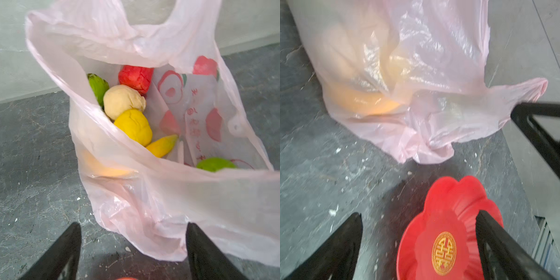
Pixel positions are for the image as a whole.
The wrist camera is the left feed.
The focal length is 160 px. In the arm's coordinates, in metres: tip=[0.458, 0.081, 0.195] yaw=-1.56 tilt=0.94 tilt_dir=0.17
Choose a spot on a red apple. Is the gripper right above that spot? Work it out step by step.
Red apple: pixel (136, 79)
Going straight down, the gripper lands at: (156, 224)
Error right in the image ≈ -0.019 m
Error up in the image ≈ 0.243 m
Image right, in the arm's axes = (cos(yaw), sin(yaw)) = (cos(-1.56), sin(-1.56)) = (0.011, -1.000)
Image up, in the arm's axes = (-sin(yaw), cos(yaw)) = (1.000, 0.011)
Move = error right × image right + error up × image up = -0.019 × (0.011, -1.000) + 0.243 × (1.000, 0.011) = (0.243, 0.022) m
Goal = tip + move = (0.458, 0.081) + (0.243, 0.022) = (0.701, 0.103) m
Length of the move = √(0.243² + 0.022²) = 0.244 m
Lined up (within 0.02 m)? 0.244 ≥ 0.02, so no
